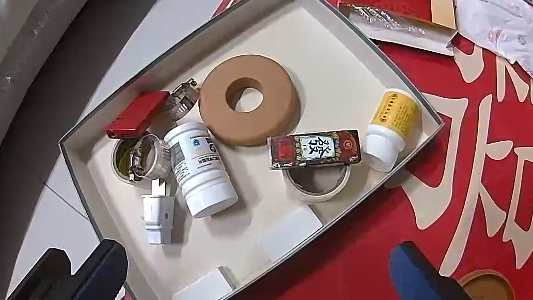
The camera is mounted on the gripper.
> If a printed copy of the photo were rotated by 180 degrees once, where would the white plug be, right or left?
right
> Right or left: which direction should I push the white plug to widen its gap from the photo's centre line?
left
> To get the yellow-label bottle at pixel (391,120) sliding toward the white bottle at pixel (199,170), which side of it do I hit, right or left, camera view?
right
